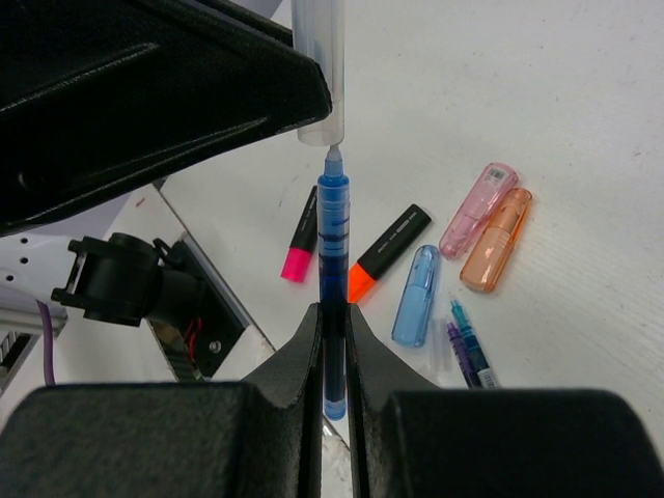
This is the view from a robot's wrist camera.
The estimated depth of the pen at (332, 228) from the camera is 0.121 m.
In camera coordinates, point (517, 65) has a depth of 0.353 m.
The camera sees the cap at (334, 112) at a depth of 0.103 m.
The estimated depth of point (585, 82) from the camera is 0.315 m.
